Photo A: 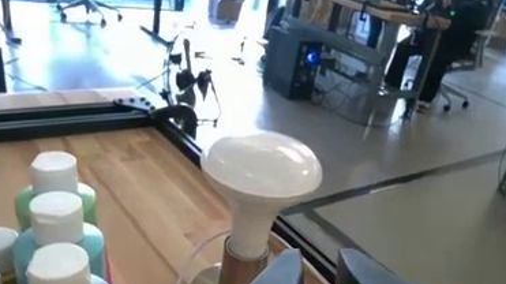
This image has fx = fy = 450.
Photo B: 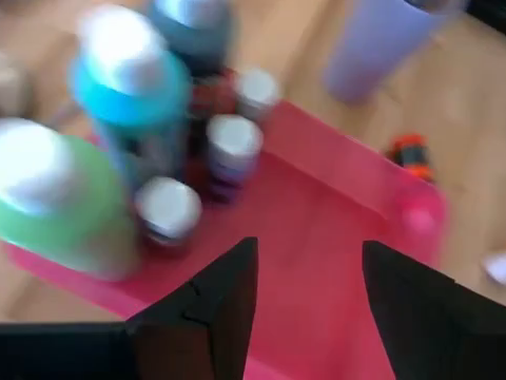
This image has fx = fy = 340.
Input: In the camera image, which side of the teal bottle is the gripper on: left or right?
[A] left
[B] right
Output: [B] right
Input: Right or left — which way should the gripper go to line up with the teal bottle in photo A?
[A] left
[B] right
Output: [A] left
